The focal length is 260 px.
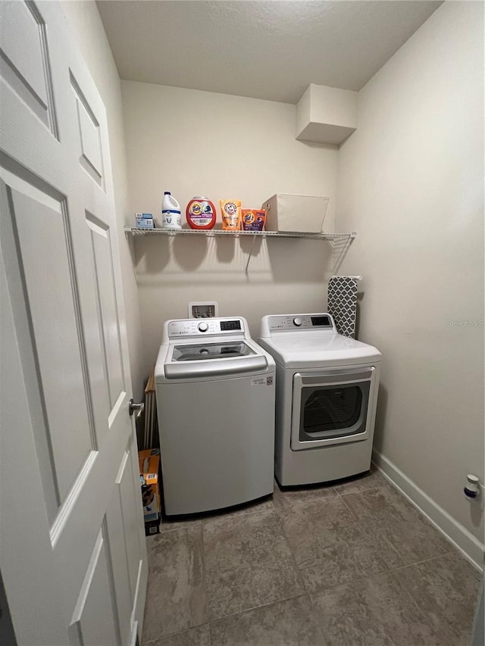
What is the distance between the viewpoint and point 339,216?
228 cm

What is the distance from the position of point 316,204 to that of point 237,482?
191 centimetres

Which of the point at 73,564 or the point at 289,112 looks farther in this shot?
the point at 289,112

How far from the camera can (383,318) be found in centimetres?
182

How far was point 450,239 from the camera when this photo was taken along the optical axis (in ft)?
4.45

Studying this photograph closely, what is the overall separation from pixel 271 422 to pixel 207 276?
1230 millimetres

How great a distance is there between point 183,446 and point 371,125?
2.46 m

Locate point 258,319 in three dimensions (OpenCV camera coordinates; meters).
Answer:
(0.14, -0.03, 2.29)

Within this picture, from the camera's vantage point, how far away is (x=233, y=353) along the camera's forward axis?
1796mm

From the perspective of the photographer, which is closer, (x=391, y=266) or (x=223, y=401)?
(x=223, y=401)

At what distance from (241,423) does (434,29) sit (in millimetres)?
2358

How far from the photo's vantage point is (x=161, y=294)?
2061 mm

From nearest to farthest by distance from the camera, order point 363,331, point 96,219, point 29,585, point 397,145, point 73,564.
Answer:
1. point 29,585
2. point 73,564
3. point 96,219
4. point 397,145
5. point 363,331

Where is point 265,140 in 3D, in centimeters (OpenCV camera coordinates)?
(19, -146, 208)

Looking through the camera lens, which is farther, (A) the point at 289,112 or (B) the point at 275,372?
(A) the point at 289,112

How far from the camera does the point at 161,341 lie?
6.99 feet

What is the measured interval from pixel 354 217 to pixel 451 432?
1.60 metres

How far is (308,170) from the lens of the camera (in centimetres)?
220

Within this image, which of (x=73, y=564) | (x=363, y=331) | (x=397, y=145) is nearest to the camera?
(x=73, y=564)

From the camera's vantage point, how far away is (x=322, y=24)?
4.68ft

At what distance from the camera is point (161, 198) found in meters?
1.98

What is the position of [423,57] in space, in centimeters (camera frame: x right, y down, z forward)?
(101, -148, 145)

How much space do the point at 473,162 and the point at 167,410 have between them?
6.33 ft
